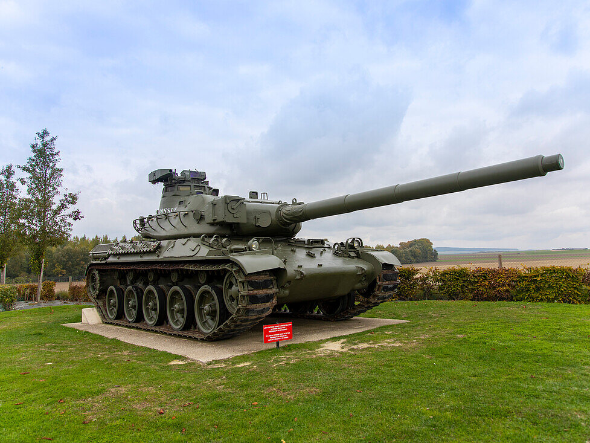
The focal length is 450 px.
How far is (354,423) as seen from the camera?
4.63 m

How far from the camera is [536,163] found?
19.7ft

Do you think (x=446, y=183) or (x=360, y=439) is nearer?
(x=360, y=439)

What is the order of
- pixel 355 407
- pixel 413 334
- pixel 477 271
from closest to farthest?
pixel 355 407
pixel 413 334
pixel 477 271

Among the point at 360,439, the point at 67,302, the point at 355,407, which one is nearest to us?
the point at 360,439

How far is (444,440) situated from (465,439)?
19cm

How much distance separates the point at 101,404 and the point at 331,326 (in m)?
6.88

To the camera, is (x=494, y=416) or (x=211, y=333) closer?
(x=494, y=416)

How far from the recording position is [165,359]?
328 inches

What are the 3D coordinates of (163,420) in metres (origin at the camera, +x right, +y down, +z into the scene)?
(-1.47, 2.23, 4.99)

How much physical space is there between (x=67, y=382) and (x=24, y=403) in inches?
40.1

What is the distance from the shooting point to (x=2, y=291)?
20241 mm

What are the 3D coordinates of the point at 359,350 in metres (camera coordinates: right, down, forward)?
(1.19, 2.38, 8.19)

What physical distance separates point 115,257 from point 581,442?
12967mm

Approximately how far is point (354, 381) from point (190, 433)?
2.43 metres

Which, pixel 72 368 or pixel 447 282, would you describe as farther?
pixel 447 282

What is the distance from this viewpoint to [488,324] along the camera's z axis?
10.1 metres

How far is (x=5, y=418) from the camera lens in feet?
16.9

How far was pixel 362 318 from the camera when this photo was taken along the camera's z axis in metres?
12.8

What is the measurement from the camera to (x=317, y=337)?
9.96 m

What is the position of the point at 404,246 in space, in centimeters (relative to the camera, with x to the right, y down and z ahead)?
(718, 167, 2920)

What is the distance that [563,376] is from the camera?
5704 millimetres

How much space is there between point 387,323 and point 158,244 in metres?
6.31
